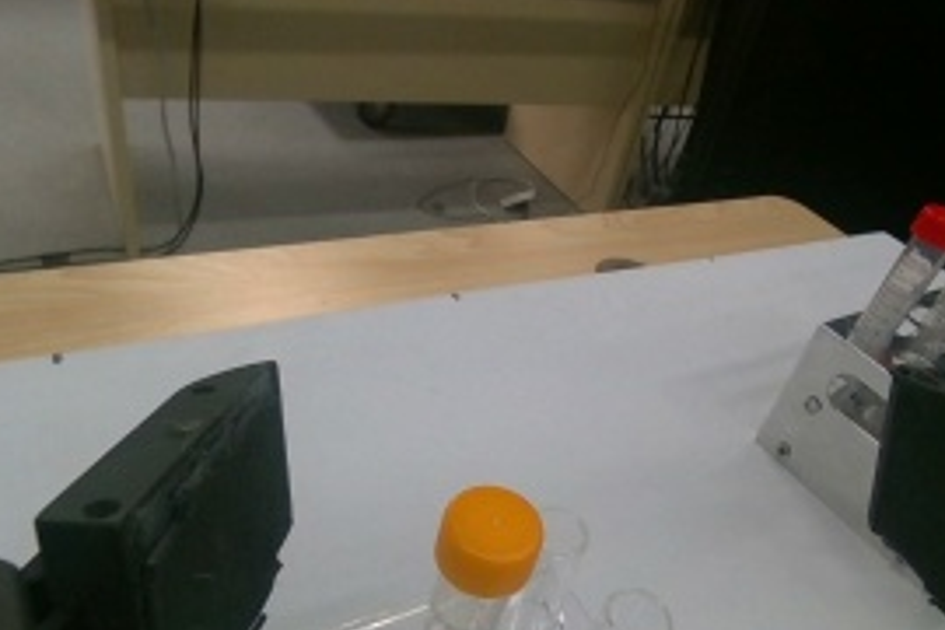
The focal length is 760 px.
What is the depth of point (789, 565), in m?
0.323
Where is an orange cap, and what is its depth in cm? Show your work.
Location: (491, 537)
Edges: (471, 594), (505, 491)
Apparent span = √((505 − 471)² + (594 − 491)²) = 108 px
Physical span ≈ 2.2 cm
Depth = focal length × physical span / apparent span = 760 × 2.2 / 108 = 15.5 cm
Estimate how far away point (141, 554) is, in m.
0.065
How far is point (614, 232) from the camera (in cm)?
57.6
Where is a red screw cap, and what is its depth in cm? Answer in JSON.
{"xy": [943, 229], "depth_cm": 29.9}
